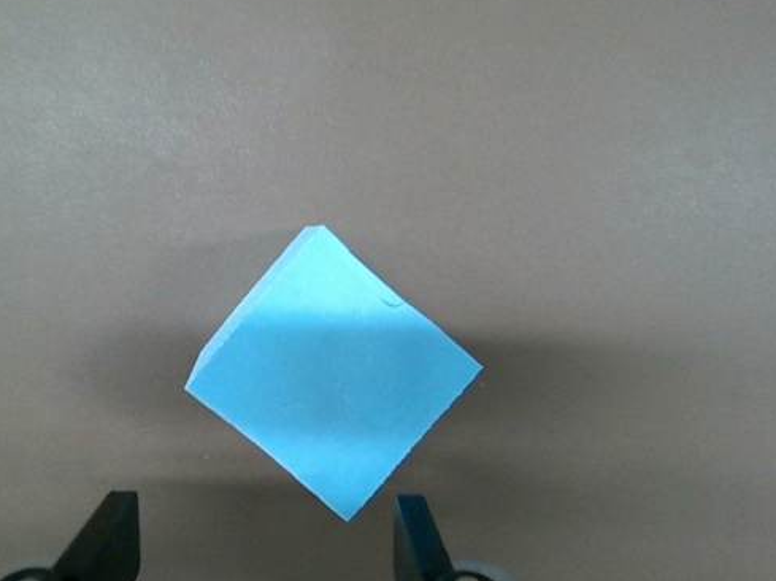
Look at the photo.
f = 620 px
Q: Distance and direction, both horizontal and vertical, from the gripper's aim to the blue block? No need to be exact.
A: 2cm to the right and 4cm up
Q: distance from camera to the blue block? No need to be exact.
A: 17cm
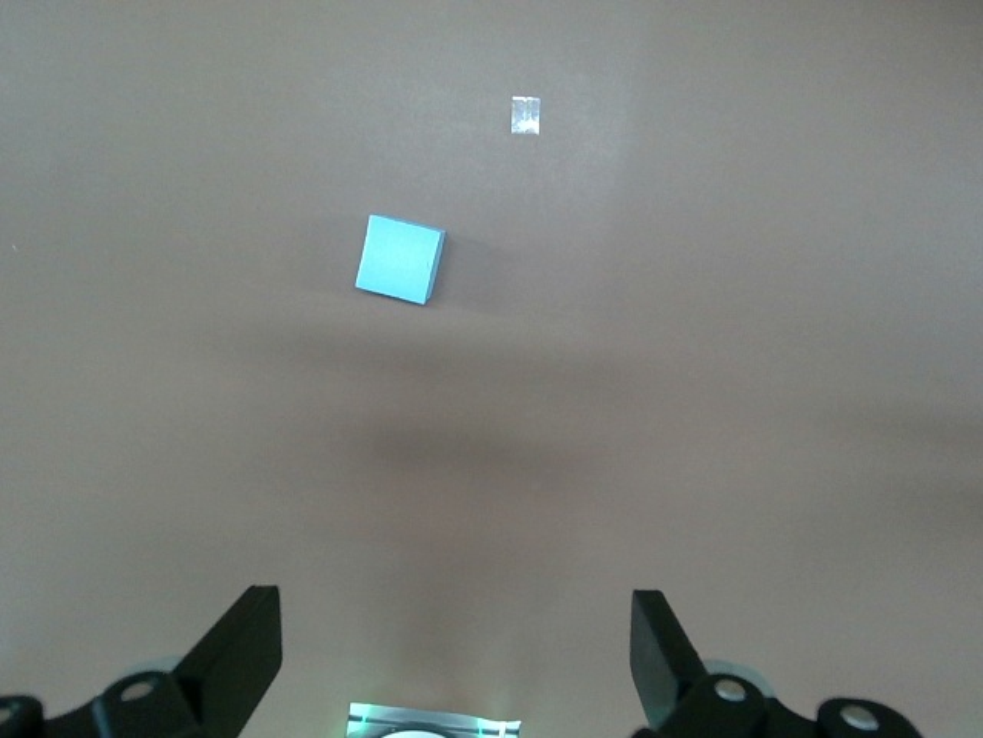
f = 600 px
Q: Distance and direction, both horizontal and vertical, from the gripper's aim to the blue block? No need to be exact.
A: 7cm to the left and 13cm up
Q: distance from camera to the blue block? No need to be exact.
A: 50cm
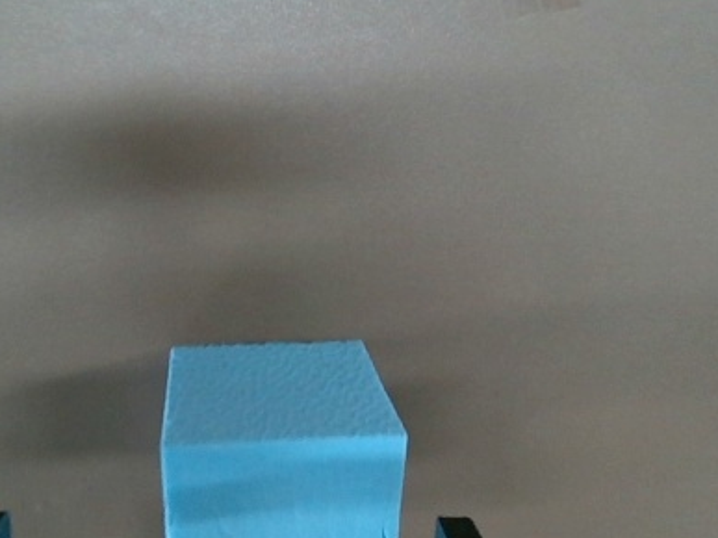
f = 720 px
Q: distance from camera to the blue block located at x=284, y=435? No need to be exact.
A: 18cm
